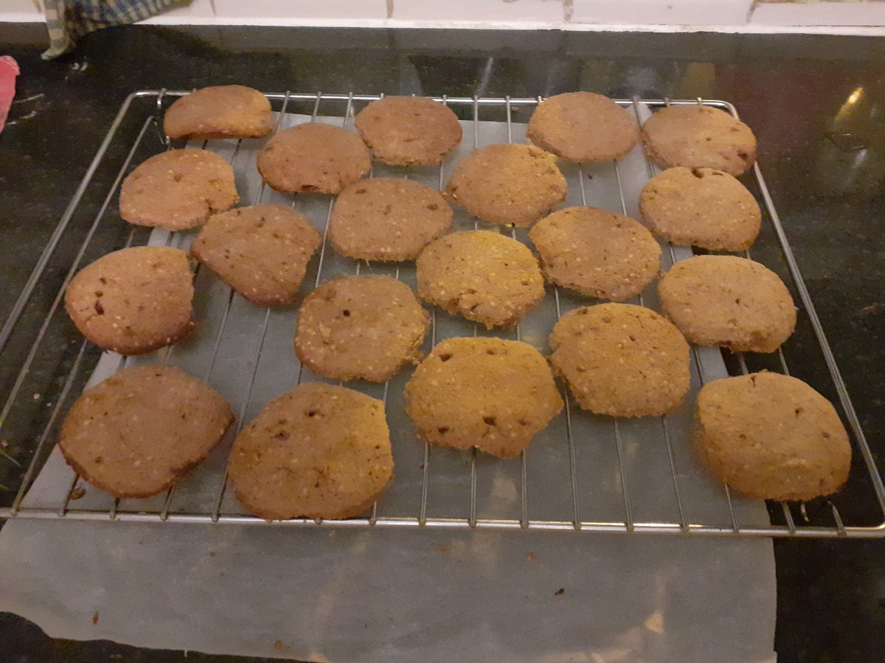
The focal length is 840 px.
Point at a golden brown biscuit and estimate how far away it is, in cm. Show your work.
Location: (141, 429)
Edge pixels: (63, 454), (226, 403)
Size in pixels = sqrt((226 - 63)**2 + (454 - 403)**2) = 171 px
Physical size ~ 7.3 cm
Distance from the camera = focal length * physical size / size in pixels = 840 * 7.3 / 171 = 35.9 cm
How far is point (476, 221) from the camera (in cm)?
46.1
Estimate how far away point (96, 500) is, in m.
0.363
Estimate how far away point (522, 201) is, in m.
0.449
